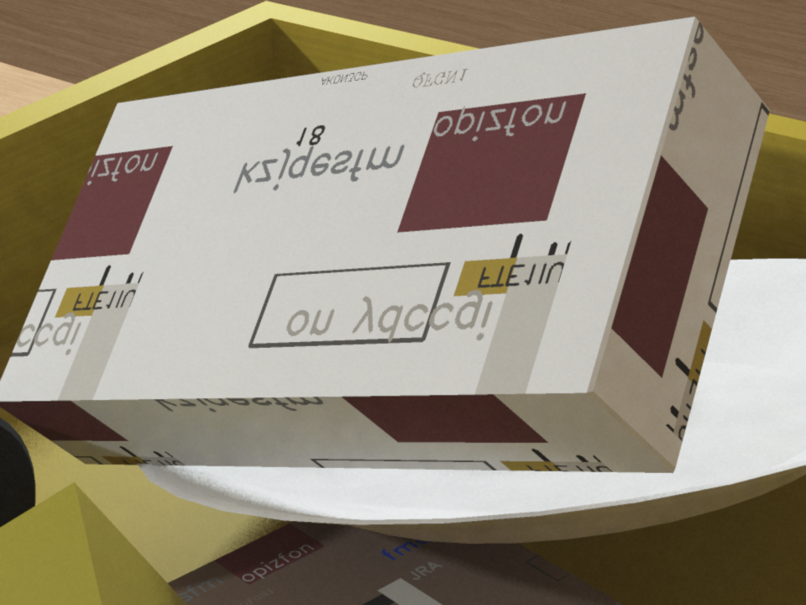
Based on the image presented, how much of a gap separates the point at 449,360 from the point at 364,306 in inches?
1.26

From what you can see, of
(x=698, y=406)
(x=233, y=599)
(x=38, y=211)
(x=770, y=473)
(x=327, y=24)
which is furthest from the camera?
(x=327, y=24)

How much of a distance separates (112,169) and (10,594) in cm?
15.8

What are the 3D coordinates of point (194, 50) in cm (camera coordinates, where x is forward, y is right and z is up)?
(73.3, -7.5, 9.0)

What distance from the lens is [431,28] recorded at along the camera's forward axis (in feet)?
9.643

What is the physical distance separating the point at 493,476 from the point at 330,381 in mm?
94

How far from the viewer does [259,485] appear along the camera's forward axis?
20.53 inches

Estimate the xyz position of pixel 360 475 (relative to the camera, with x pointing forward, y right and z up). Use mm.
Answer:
(542, -11, -46)

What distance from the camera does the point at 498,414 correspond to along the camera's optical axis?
0.419m

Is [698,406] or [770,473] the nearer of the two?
[770,473]

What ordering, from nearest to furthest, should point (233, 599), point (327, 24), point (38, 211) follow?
1. point (233, 599)
2. point (38, 211)
3. point (327, 24)

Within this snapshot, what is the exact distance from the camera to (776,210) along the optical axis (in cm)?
66.2

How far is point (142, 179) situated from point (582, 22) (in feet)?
8.118

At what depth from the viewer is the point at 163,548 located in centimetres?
58.0

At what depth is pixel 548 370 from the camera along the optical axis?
40.5 cm

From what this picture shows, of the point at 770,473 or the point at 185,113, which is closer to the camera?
the point at 770,473

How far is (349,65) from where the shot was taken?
2.455 ft

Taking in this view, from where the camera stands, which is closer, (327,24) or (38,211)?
(38,211)

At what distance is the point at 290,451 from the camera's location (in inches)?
18.79

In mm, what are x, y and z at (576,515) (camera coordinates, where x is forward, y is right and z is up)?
(441, 37, -46)

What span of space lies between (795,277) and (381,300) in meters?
0.211

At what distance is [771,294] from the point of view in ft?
2.013

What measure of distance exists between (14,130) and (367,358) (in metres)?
0.271
